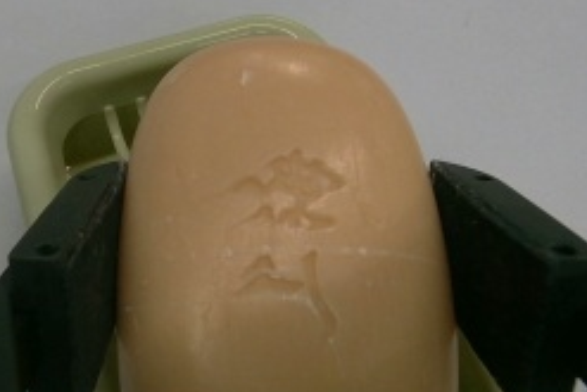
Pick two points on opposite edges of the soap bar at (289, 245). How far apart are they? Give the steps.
Physical span ~ 5.3 cm
Edge pixels: (122, 245), (443, 245)
Span in the image = 443 - 122 = 321 px
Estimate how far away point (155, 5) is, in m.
0.180
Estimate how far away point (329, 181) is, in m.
0.080
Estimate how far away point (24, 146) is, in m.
0.116
